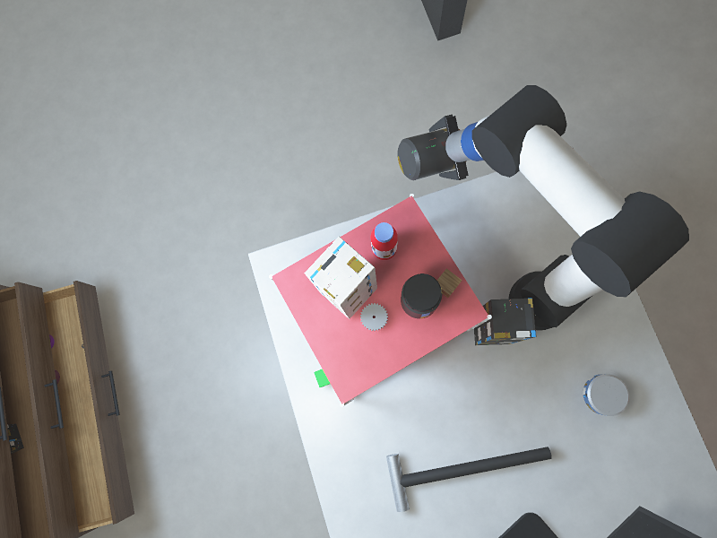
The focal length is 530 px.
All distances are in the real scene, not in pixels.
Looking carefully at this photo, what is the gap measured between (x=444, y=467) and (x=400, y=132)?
1474 mm

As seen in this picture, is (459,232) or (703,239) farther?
(703,239)

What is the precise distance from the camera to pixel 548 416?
3.730ft

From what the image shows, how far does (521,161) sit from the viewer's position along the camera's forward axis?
2.618 ft

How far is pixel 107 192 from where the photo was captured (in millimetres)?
2233

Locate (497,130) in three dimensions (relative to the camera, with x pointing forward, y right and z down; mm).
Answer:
(788, 206, -204)

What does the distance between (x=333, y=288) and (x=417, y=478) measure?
0.55m

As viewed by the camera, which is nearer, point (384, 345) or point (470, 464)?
point (384, 345)

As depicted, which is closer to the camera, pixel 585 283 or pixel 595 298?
pixel 585 283

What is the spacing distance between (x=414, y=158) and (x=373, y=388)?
50.1 centimetres

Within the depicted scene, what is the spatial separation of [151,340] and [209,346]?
0.761ft

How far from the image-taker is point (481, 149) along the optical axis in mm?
858

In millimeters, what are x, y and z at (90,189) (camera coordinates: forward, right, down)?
(2240, -1122, -333)

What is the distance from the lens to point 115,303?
7.007ft

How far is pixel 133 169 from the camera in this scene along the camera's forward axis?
2247 mm

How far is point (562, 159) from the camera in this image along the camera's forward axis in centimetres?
75.4

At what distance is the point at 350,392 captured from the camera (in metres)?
0.92
